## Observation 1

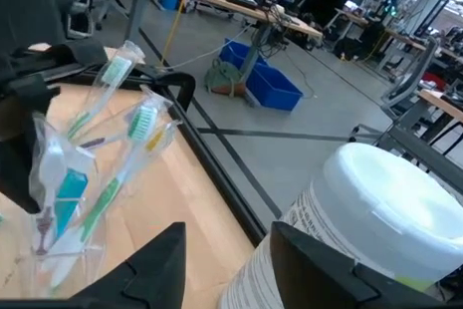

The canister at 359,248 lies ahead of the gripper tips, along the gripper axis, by 7.2 centimetres.
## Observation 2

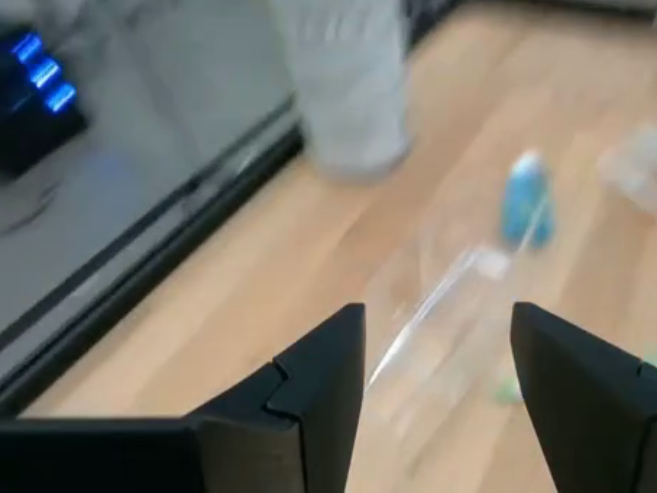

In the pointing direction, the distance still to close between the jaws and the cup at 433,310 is 21.7 centimetres.
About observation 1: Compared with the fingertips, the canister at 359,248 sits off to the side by 8.9 centimetres to the right.
